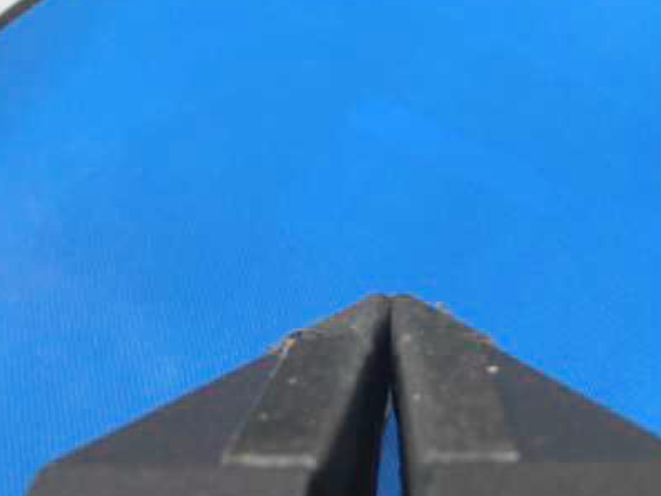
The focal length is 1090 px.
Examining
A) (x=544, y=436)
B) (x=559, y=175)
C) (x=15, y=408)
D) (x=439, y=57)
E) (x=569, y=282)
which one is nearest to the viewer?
(x=544, y=436)

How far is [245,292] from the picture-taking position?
0.29 m

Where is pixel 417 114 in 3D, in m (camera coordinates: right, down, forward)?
(0.028, -0.043, 0.350)

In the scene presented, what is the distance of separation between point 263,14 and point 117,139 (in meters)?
0.08

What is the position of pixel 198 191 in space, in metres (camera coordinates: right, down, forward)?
(-0.037, -0.016, 0.310)

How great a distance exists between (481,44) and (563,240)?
0.09 m

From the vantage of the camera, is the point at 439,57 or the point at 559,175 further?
the point at 439,57

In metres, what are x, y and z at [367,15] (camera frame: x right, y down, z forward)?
(0.013, -0.081, 0.381)

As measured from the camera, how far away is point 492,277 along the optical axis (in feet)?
1.01

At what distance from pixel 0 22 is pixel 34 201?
0.08 meters

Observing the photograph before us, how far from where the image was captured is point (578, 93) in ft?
1.23

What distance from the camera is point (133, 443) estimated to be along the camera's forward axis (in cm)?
8.9

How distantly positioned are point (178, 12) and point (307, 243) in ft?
0.35

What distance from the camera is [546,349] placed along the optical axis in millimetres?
292

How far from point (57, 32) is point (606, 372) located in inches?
7.72

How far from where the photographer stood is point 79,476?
8.0 centimetres

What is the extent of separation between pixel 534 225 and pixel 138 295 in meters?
0.12

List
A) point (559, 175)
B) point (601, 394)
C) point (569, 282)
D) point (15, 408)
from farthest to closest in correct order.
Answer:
1. point (559, 175)
2. point (569, 282)
3. point (601, 394)
4. point (15, 408)

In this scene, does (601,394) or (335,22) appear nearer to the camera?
(601,394)

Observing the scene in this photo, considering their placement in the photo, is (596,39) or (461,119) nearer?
(461,119)

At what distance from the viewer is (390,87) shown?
14.05 inches

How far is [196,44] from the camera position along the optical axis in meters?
0.35

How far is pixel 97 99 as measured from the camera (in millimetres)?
329
